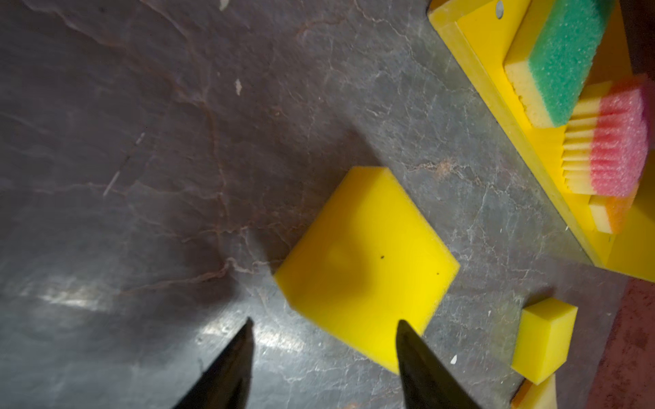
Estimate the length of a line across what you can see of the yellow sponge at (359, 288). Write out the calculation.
Physical size ≈ 6.9 cm
Edge pixels: (329, 332), (417, 208)
Size in the image = √((417 - 329)² + (332 - 208)²) = 152 px
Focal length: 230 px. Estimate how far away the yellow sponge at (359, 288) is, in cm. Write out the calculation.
Distance = focal length × physical size / size in the image = 230 × 6.9 / 152 = 10.4 cm
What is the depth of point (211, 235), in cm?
10.0
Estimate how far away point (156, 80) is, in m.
0.084
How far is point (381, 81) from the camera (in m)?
0.131
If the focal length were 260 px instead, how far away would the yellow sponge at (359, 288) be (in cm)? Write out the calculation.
Distance = focal length × physical size / size in the image = 260 × 6.9 / 152 = 11.8 cm
